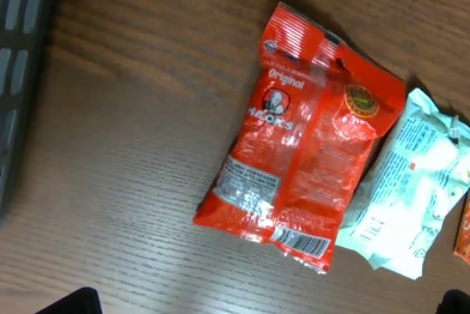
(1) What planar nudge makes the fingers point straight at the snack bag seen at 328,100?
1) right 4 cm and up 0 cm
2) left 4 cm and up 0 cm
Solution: 1)
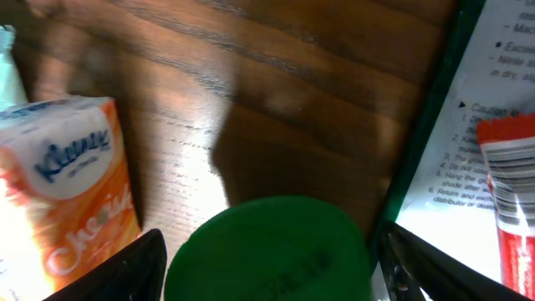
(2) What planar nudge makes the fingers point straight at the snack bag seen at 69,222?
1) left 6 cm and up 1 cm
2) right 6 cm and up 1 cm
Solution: 1)
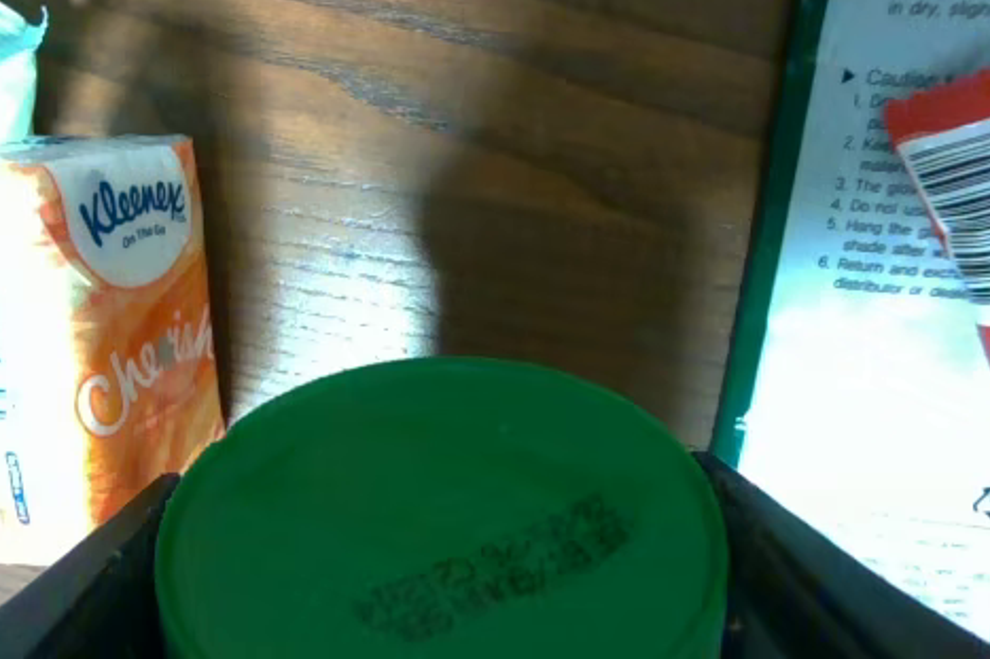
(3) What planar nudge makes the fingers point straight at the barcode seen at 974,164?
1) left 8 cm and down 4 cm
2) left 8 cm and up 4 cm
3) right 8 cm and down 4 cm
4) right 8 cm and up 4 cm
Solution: 4)
